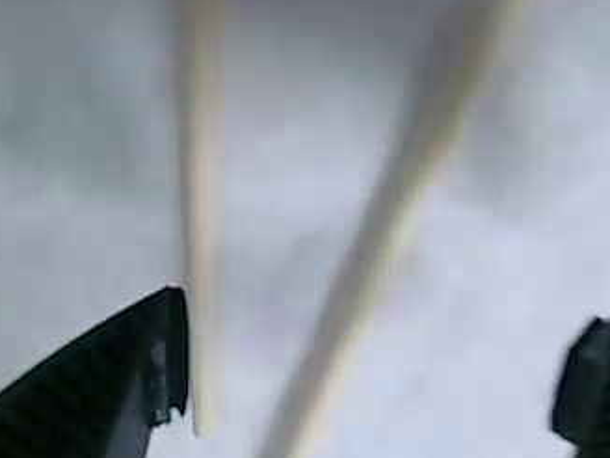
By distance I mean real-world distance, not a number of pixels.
[INFO] point-to-point distance point (170, 382)–point (248, 79): 5 centimeters
[INFO] viewer distance to point (512, 395): 16 centimeters
[INFO] depth reading for point (170, 382): 13 centimeters
[INFO] viewer distance to point (145, 334): 12 centimeters
[INFO] point (278, 233) depth from viewpoint: 15 centimeters
